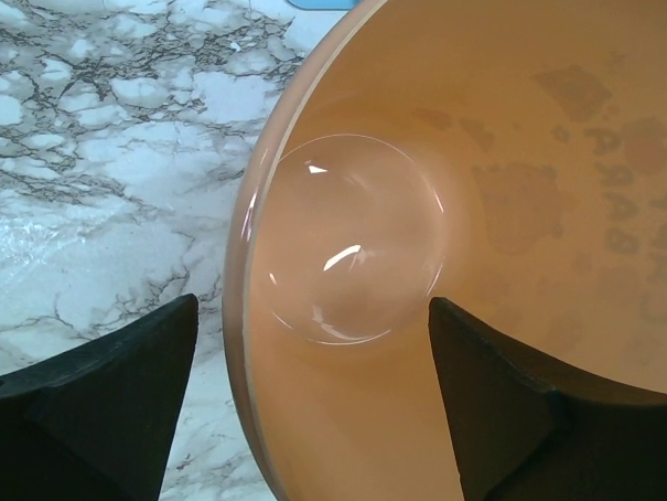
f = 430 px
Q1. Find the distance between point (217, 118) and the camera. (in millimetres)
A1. Approximately 345 mm.

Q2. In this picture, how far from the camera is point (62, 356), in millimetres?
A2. Roughly 93 mm from the viewpoint.

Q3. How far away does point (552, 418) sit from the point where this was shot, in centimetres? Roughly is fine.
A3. Estimated at 7 cm.

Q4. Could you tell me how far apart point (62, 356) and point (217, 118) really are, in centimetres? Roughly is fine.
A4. 28 cm or so.

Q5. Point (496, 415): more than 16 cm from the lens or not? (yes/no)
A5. No.

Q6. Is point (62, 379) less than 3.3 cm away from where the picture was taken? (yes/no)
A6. No.

